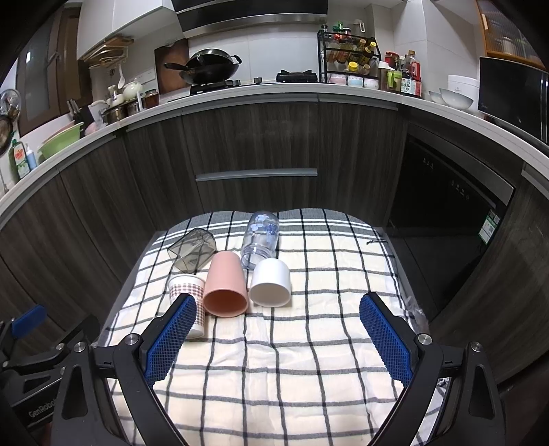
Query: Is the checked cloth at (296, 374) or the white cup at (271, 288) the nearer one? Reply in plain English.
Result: The checked cloth sits closer.
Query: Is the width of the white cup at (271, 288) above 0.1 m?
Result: no
